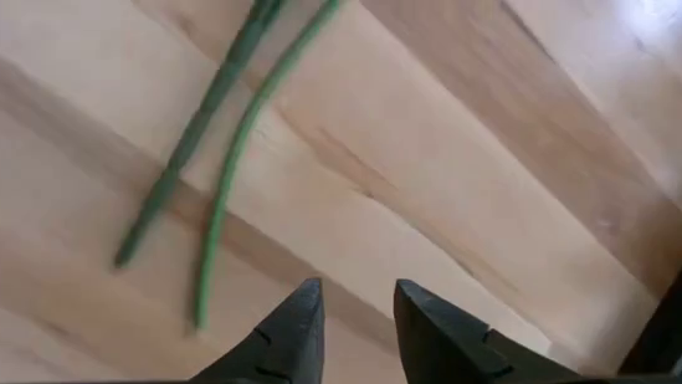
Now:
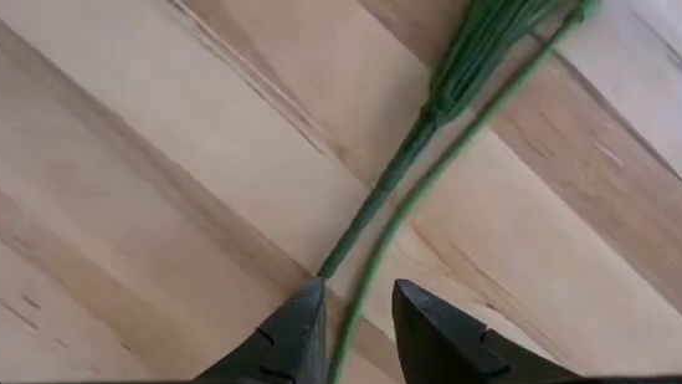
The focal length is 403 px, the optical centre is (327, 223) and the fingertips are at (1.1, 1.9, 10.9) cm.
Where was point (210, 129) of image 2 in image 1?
out of view
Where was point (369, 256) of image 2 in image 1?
[230, 145]
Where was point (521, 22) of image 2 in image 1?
out of view
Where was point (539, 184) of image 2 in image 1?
[412, 62]
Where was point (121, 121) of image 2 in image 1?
out of view
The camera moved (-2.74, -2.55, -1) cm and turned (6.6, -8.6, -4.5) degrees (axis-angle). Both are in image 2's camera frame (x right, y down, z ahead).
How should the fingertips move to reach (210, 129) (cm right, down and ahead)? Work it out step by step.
In image 1: out of view, so can't triangulate
Depth by eye ~ 14.5 cm
Right of the camera = (x - centre x) * depth / focal length = (210 - 327) * 14.5 / 403 = -4.2 cm
Down from the camera = (y - centre y) * depth / focal length = (129 - 223) * 14.5 / 403 = -3.4 cm
From the fingertips = (right, down, depth) - fingertips = (-4.2, -3.4, 14.5) - (1.1, 1.9, 10.9) = (-5.3, -5.3, 3.6) cm
Between the fingers? no
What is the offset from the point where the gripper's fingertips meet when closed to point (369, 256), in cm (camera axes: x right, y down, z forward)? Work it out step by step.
In image 1: (230, 145)
Lens distortion: small
With the camera's turn undone = (230, 145) rotated by (-6.6, 8.6, 4.5) degrees = (298, 189)
Parallax in x = 298 - 369 = -71 px
Pixels from centre = 298 - 327 = -29 px
Depth = (focal length * move right - pixels from centre * move ahead) / parallax = (403 * (-2.74) - (-29) * (-1)) / (-71) = (-1104.22 - 29) / (-71) = -1133.22 / (-71) = 16.0 cm
Right of the camera = (x - centre x) * depth / focal length = (369 - 327) * 16.0 / 403 = 1.7 cm
Down from the camera = (y - centre y) * depth / focal length = (256 - 223) * 16.0 / 403 = 1.3 cm
From the fingertips = (right, down, depth) - fingertips = (1.7, 1.3, 16.0) - (1.1, 1.9, 10.9) = (0.6, -0.6, 5.1) cm
Between the fingers? no
